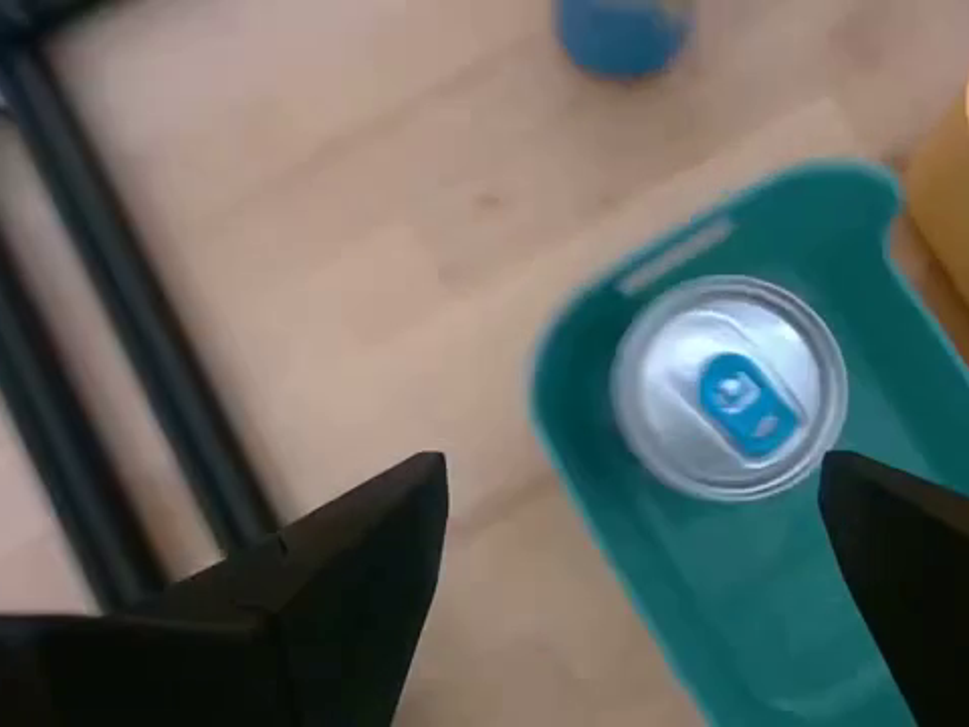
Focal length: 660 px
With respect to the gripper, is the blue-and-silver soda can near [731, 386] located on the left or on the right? right
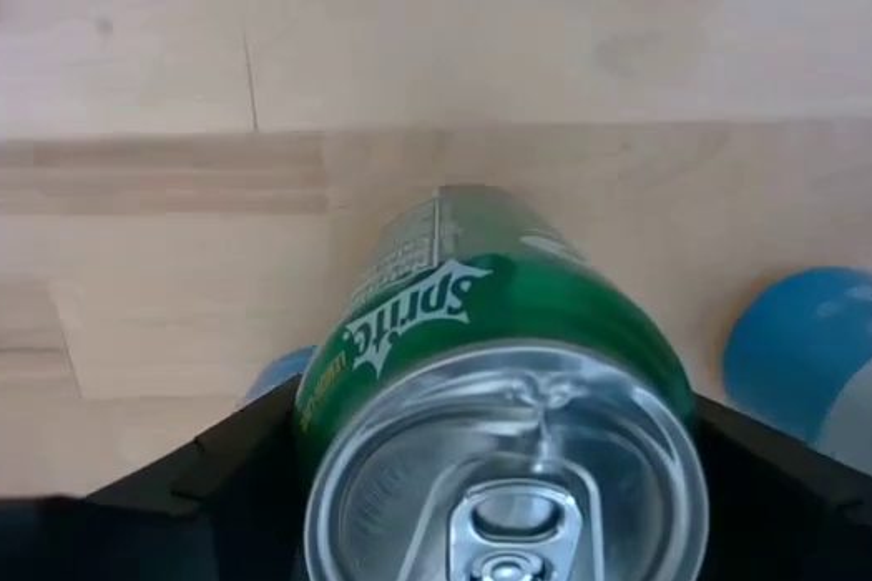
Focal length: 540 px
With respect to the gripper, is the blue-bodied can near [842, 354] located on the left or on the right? right
